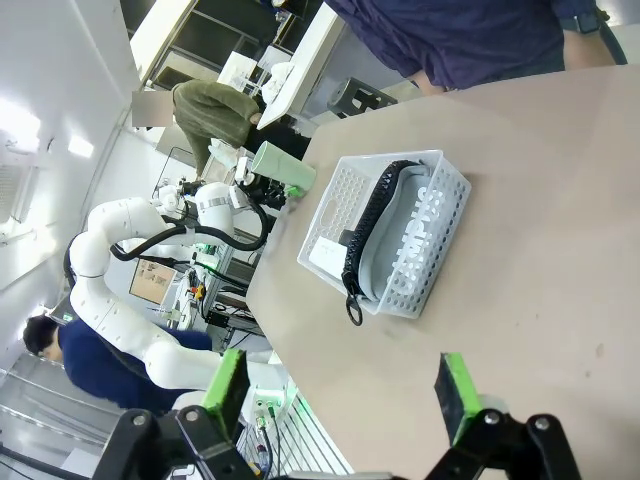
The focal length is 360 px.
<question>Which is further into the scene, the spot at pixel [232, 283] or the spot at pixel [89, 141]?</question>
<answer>spot at pixel [89, 141]</answer>
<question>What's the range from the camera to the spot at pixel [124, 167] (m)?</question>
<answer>4.52</answer>
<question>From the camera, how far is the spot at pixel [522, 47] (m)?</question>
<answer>0.41</answer>
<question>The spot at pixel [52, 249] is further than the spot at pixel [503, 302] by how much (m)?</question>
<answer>3.14</answer>
